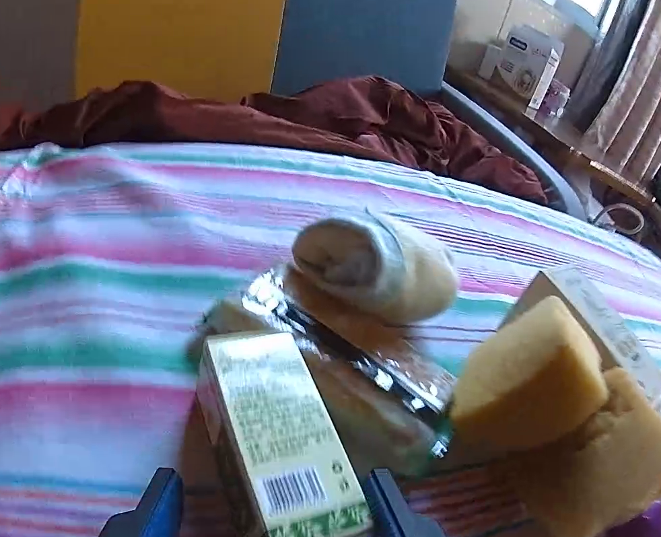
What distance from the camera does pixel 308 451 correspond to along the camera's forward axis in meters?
0.095

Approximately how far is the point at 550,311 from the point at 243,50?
29.38 inches

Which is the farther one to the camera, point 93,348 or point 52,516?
point 93,348

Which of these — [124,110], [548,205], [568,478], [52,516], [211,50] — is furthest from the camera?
[211,50]

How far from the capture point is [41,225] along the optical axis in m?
0.190

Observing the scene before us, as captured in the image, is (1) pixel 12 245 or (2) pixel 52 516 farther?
(1) pixel 12 245

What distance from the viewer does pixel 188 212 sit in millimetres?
225

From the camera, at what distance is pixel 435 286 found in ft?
0.573

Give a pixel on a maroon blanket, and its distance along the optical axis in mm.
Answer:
(213,112), 323 mm

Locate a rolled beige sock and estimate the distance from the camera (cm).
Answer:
[375,274], 15.5 cm

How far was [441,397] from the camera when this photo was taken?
15.2cm

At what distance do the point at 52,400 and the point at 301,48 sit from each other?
2.579ft

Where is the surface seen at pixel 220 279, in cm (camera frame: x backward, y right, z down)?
(-19.0, -5.1, 0.4)

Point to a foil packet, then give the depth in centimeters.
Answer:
[348, 348], 15.6 centimeters

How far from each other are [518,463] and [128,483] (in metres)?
0.147

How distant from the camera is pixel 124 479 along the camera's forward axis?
107mm

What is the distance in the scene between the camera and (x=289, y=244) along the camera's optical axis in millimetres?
227

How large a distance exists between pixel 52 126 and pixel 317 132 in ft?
0.765

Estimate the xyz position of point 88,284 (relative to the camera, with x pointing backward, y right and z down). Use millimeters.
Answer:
(-164, -108, 3)

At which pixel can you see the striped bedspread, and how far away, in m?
(25, 368), 0.125 m

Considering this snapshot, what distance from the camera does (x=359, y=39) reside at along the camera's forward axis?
2.483 ft
